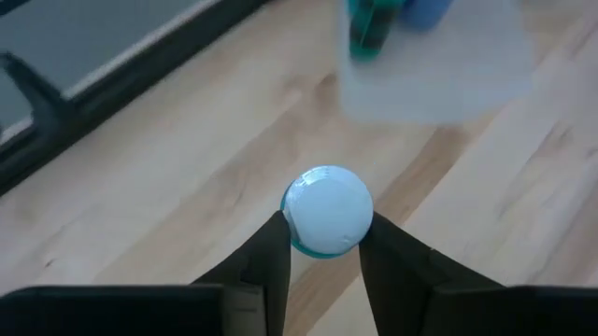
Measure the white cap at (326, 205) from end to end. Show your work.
Physical size ~ 2.7 cm
Opposite edges: (312, 168), (345, 251)
Size in pixels = sqrt((345 - 312)**2 + (251 - 168)**2) = 89 px
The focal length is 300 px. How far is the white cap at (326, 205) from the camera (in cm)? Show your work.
Depth = focal length * physical size / size in pixels = 300 * 2.7 / 89 = 9.1 cm
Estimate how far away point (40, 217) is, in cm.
22.1
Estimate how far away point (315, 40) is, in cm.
28.1
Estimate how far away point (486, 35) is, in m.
0.30
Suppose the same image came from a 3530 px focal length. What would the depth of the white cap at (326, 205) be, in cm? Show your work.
Depth = focal length * physical size / size in pixels = 3530 * 2.7 / 89 = 107.1 cm
